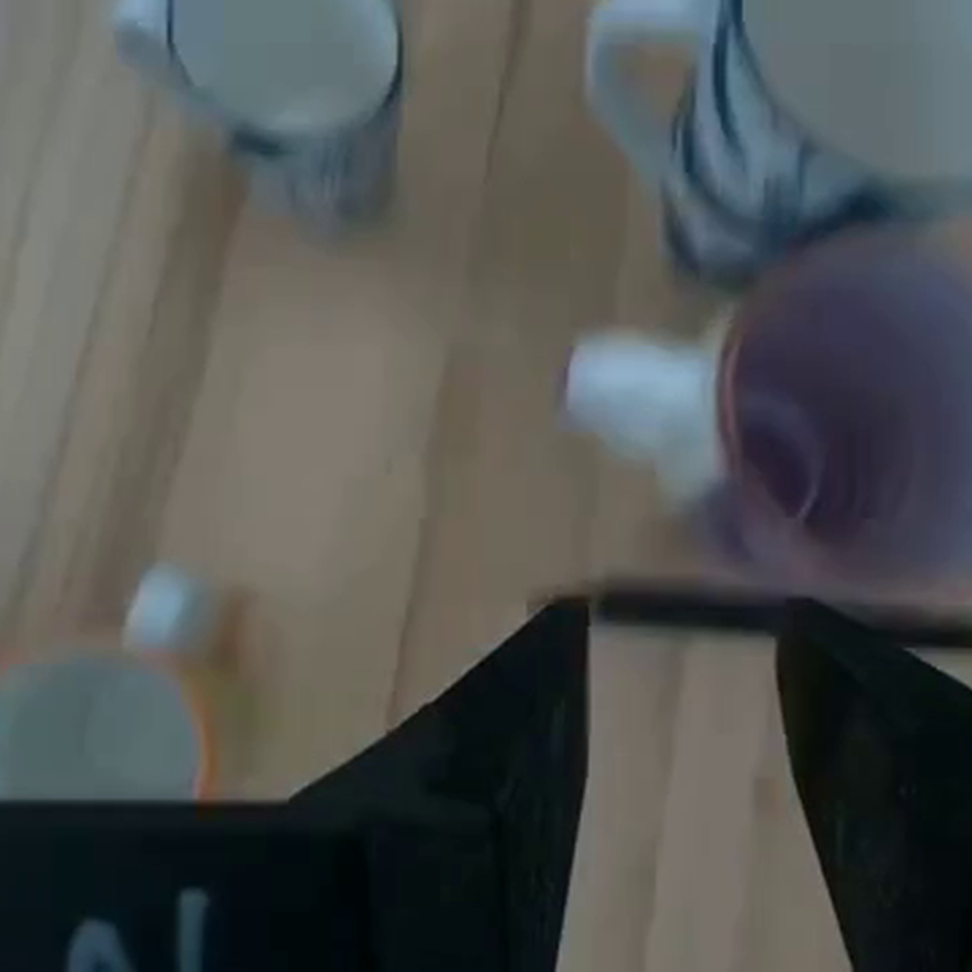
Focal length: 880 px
<question>Find the gripper-frame vertical offset from the pointing axis to the yellowish mug at column 68, row 730. Measure in meters.</question>
<answer>0.119 m down.</answer>
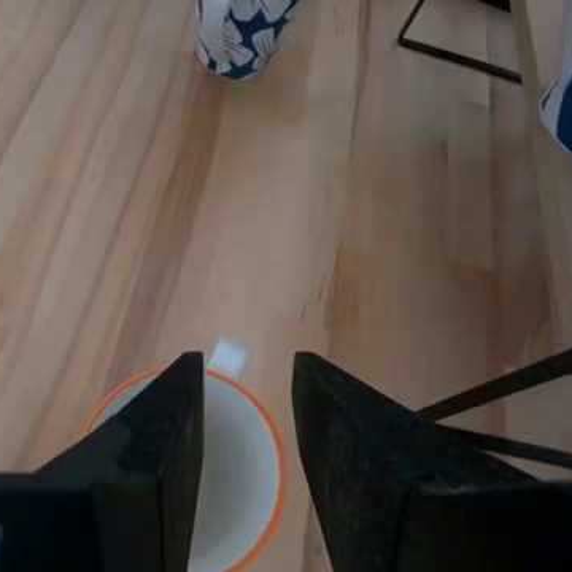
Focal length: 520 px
<question>Find the gripper-frame vertical offset from the pointing axis to the orange mug at column 231, row 475. Measure in meters.</question>
<answer>0.092 m down.</answer>
